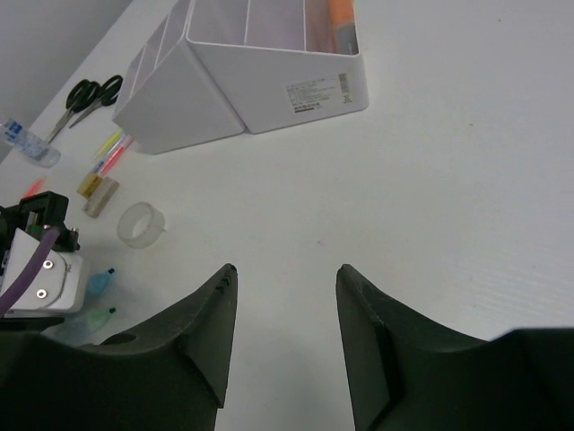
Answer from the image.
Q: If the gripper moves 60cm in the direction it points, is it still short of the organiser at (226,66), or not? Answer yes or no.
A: No
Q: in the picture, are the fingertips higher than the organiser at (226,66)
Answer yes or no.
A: No.
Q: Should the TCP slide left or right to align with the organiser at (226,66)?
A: Left.
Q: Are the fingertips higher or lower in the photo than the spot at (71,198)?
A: Lower.
